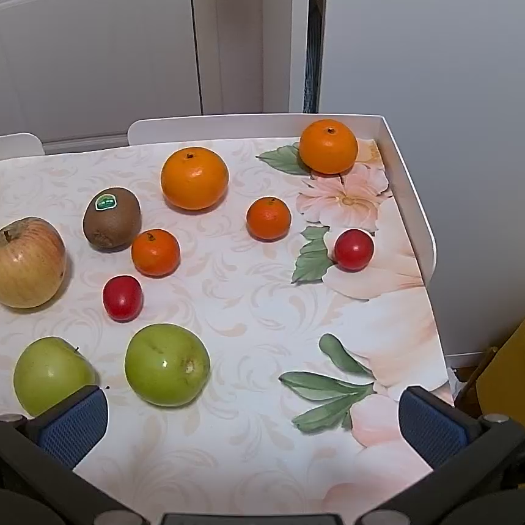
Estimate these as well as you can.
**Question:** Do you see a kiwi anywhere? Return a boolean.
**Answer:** True

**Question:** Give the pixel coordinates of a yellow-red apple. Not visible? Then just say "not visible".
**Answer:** column 22, row 263

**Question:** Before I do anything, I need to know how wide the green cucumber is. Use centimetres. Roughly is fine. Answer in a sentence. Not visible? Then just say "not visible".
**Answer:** not visible

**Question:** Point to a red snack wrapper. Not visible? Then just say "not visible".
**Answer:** not visible

